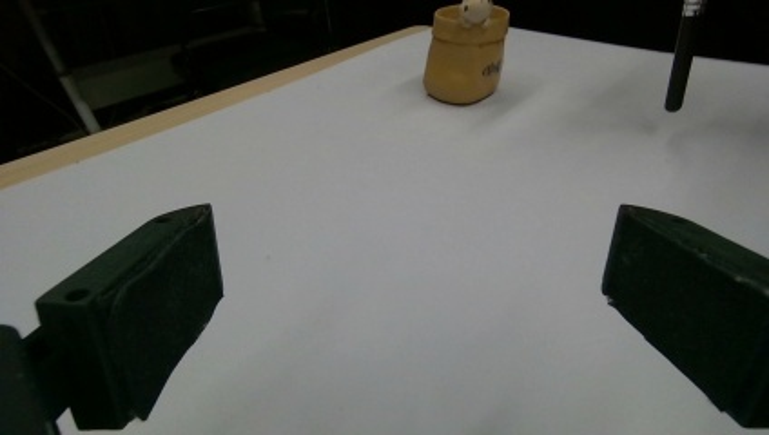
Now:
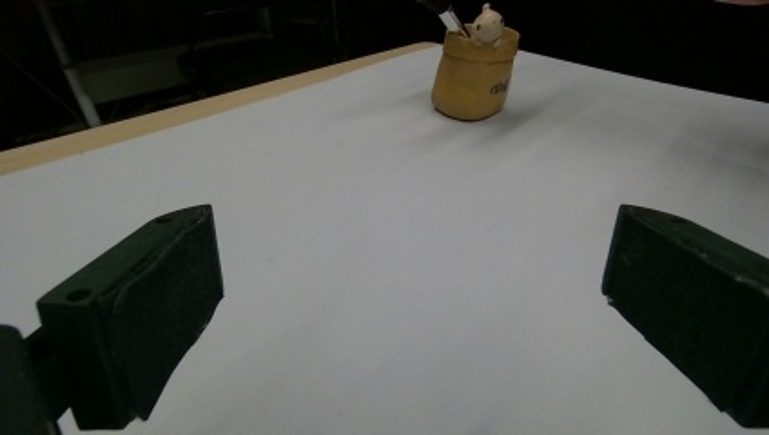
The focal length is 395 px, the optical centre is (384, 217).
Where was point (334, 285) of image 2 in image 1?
[333, 279]
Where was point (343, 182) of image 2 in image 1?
[338, 175]
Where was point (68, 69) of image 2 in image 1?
[63, 77]
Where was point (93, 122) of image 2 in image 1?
[93, 128]
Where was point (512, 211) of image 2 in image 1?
[509, 194]
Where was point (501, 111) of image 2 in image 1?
[495, 93]
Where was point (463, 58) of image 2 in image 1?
[453, 41]
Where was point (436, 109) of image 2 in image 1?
[429, 95]
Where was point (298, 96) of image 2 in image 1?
[290, 91]
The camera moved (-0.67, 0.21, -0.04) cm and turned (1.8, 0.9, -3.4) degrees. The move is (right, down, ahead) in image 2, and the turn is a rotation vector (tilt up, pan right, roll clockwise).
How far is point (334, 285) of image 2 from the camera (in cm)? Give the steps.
Match in image 1: (333, 279)
Lens distortion: small
Without the rotation = (333, 279) rotated by (-1.8, -0.9, 3.4) degrees = (322, 289)
Disparity in x = 322 - 334 = -12 px
Pixels from centre = 322 - 384 = -62 px
Depth = (focal length * move right - pixels from centre * move ahead) / disparity = (395 * (-0.67) - (-62) * (-0.04)) / (-12) = (-264.65 - 2.48) / (-12) = -267.13 / (-12) = 22.3 cm
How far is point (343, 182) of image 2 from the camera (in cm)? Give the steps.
Match in image 1: (338, 175)
Lens distortion: small
Without the rotation = (338, 175) rotated by (-1.8, -0.9, 3.4) degrees = (334, 185)
Disparity in x = 334 - 343 = -9 px, too small to triangulate
Estimated depth: about 31.2 cm
